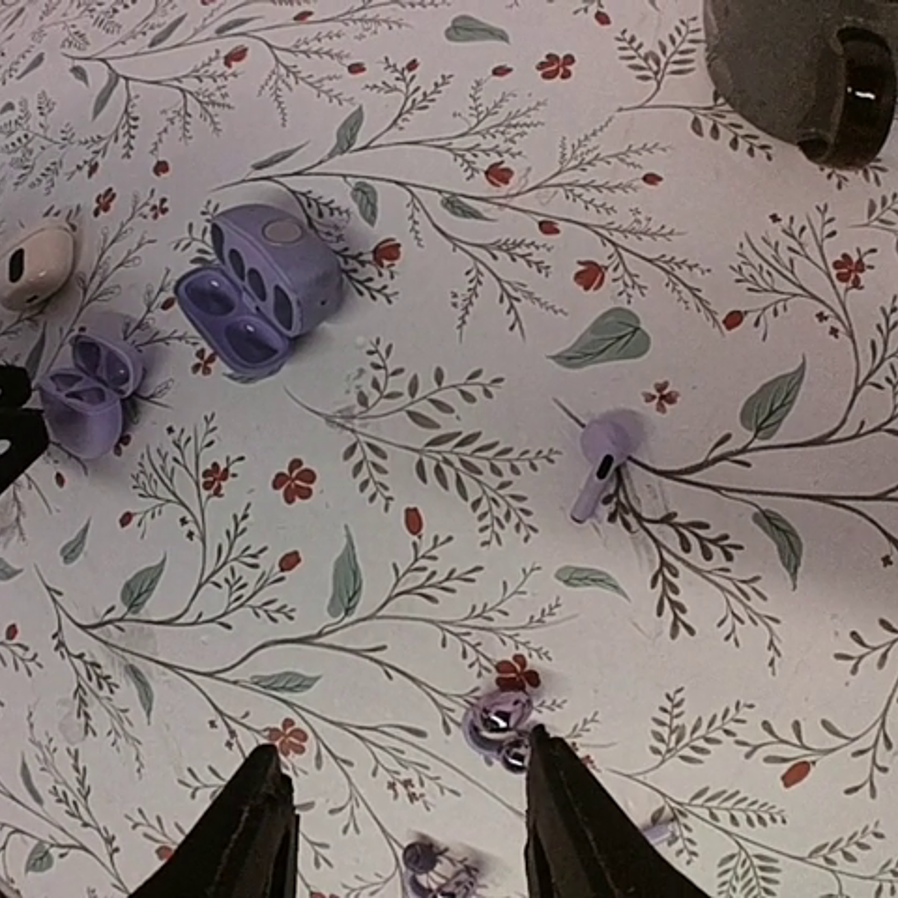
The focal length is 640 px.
Input: Does hugging the right side of the frame give less or more clearance from the lilac earbud located at (607, 440) than hugging the left side?
Output: Less
Input: Which half of the photo should I crop off to keep the lilac earbud located at (607, 440), right or left?
Output: Left
Input: If the gripper moved a little to the right in this view, would it get closer to the dark mug located at (814, 70)?
Output: Yes
Input: If I widen the canvas only on the side opposite where the dark mug located at (814, 70) lies relative to the gripper, do I extend the left or right edge?
Output: Left
